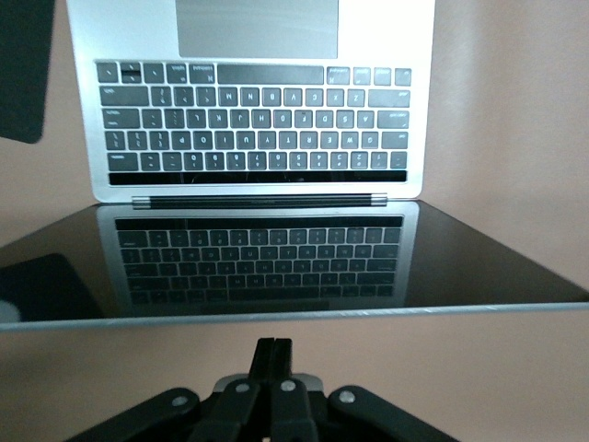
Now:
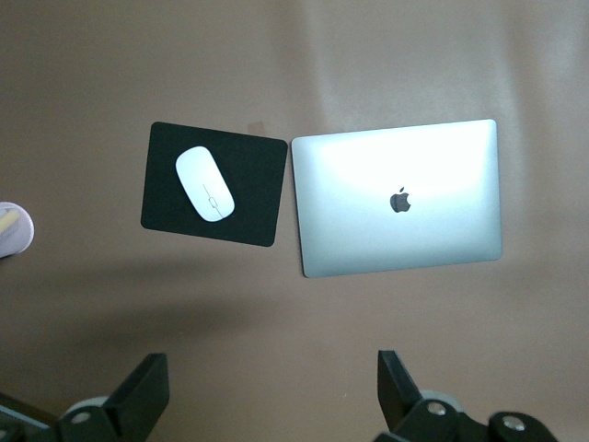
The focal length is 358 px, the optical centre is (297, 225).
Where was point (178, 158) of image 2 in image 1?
out of view
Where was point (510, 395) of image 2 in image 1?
[410, 395]
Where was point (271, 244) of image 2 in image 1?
[37, 140]
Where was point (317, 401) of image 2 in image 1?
[124, 396]
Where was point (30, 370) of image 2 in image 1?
out of view
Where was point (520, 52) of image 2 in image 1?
out of view
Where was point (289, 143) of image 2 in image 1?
out of view
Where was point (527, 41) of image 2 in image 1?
out of view
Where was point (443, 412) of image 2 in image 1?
on the gripper
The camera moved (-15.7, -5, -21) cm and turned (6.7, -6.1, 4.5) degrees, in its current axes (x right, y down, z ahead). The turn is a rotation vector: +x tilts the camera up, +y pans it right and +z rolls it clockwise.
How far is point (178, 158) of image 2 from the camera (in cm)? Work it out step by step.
In image 1: out of view, so can't triangulate
Estimated depth ~ 51.8 cm
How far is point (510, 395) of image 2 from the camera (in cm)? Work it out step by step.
In image 1: (410, 395)
Lens distortion: small
With the camera's turn undone = (410, 395) rotated by (-6.7, 6.1, -4.5) degrees = (479, 446)
Shift in y = 446 - 395 = 51 px
Pixels from centre = 446 - 225 = 221 px
Depth = (focal length * move down - pixels from centre * move ahead) / shift = (358 * (-5) - 221 * (-21)) / 51 = (-1790 - (-4641)) / 51 = 2851 / 51 = 55.9 cm
